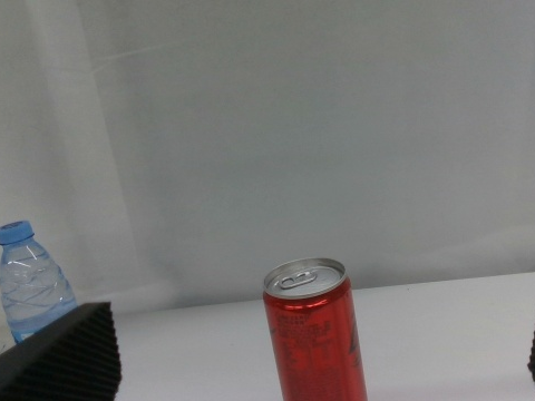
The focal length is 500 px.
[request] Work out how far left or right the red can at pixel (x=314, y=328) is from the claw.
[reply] 0.002m left
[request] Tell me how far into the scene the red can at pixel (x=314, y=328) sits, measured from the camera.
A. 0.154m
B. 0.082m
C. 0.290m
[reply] C
